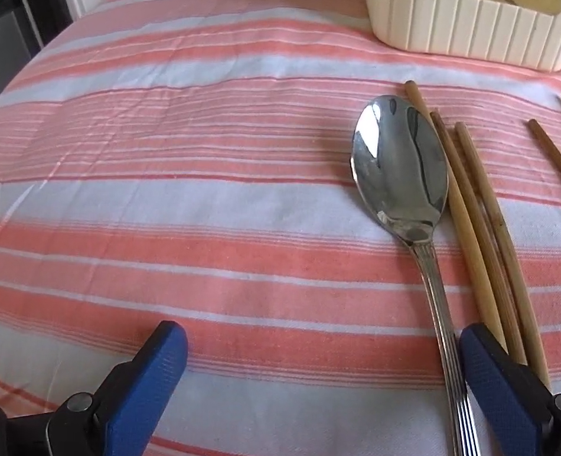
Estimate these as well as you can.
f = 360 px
<question>Can you tell how far the point at 265,416 is from the camera? Roughly is fine. Answer in a sentence.</question>
<answer>The point at 265,416 has a depth from the camera of 10 centimetres.</answer>
<question>What depth does the camera see the point at 380,27 at? Roughly is fine. Answer in a sentence.</question>
<answer>The point at 380,27 appears at a camera distance of 22 centimetres.</answer>
<question>Next: the point at 260,401 or the point at 309,105, which is closer to the camera? Answer in a sentence.</question>
<answer>Out of the point at 260,401 and the point at 309,105, closest to the camera is the point at 260,401.</answer>
<question>How far is the point at 133,175 from where the picture was taken? Roughly is fine. Answer in a sentence.</question>
<answer>The point at 133,175 has a depth from the camera of 17 centimetres.</answer>
<question>Please give distance of the point at 152,107 from the point at 265,416. Roughly is fine. Answer in a sentence.</question>
<answer>A straight line from the point at 152,107 to the point at 265,416 would be 18 centimetres long.</answer>
<question>Need to know the nearer one: the point at 17,210 or the point at 152,107. Answer in a sentence.</question>
<answer>Of the point at 152,107 and the point at 17,210, the one nearer the lens is the point at 17,210.</answer>
